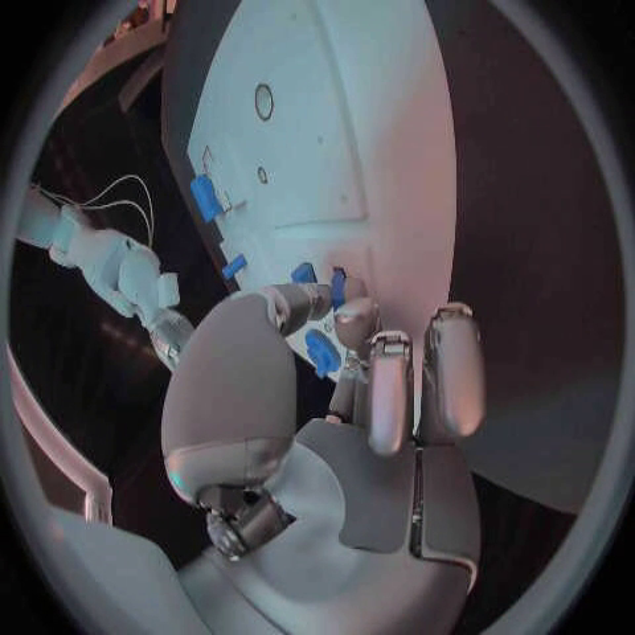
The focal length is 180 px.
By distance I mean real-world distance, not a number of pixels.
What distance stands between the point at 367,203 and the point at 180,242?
2.289 feet

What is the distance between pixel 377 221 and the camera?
0.102m

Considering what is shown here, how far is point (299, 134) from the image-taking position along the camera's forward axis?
93 mm

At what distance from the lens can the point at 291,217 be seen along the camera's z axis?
5.58 inches

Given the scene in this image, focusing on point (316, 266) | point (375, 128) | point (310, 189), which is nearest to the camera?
point (375, 128)

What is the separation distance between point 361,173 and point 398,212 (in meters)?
0.028

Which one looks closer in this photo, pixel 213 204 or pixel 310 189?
pixel 310 189

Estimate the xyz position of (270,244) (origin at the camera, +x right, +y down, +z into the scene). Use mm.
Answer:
(-59, -70, 203)

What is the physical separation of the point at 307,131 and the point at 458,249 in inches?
4.10

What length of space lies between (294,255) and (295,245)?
0.039 feet

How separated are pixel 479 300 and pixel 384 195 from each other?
0.075 metres

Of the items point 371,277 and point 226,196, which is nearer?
point 371,277

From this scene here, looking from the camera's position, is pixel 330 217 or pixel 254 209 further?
pixel 254 209

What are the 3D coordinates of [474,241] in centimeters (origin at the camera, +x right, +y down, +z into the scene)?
(7.9, -3.1, 6.9)

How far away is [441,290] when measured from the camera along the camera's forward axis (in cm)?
9.5

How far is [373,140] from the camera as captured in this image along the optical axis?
0.076 metres

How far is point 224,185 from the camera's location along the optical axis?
17.1cm

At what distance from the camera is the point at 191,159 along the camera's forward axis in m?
0.244

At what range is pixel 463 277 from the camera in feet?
0.268

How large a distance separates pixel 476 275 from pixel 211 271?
76.8 centimetres

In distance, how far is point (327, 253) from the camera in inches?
5.67

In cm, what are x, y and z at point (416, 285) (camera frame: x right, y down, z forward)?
(6.2, -1.7, 10.6)

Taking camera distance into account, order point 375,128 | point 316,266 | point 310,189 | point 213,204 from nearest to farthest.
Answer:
point 375,128, point 310,189, point 316,266, point 213,204
